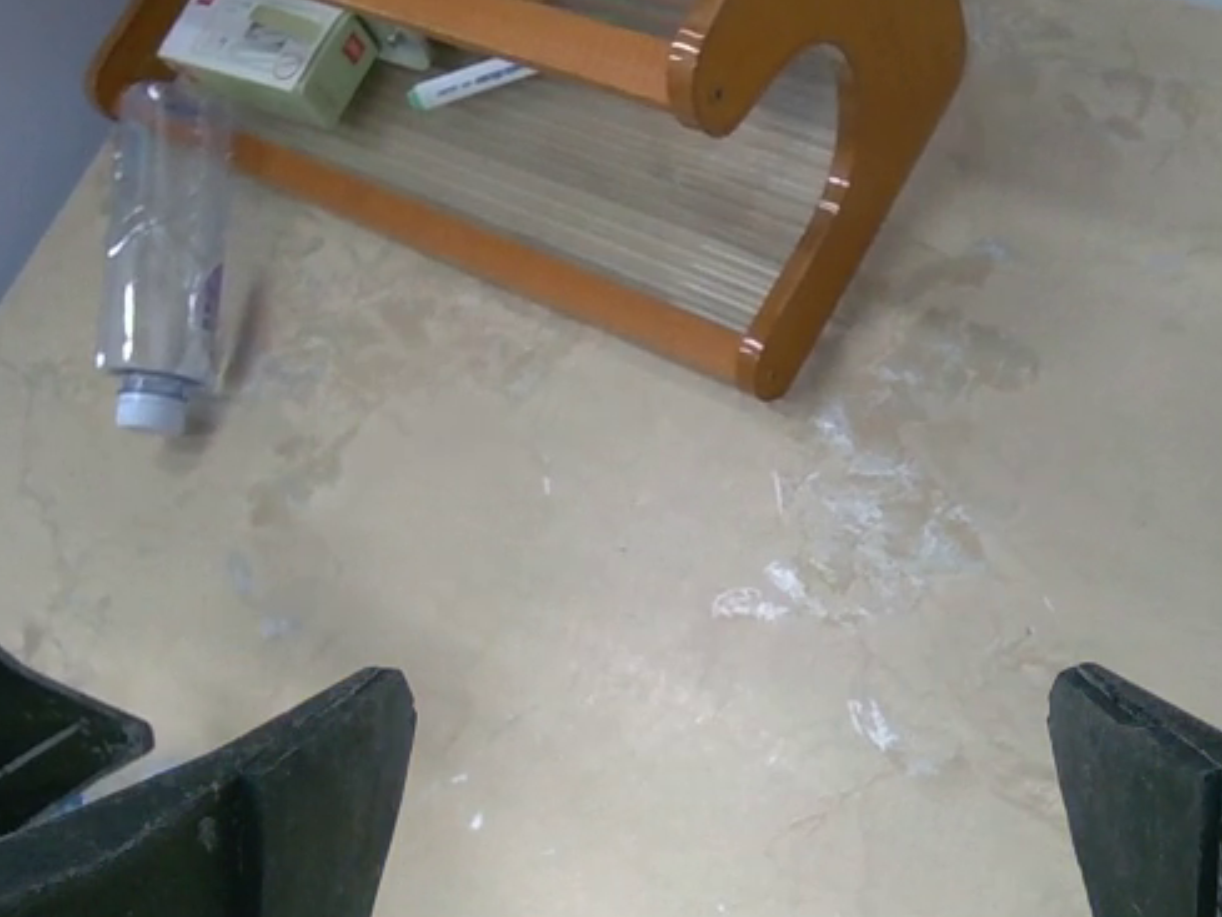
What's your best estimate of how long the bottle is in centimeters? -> ~18.9 cm.
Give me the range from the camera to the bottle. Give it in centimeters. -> ~56.8 cm.
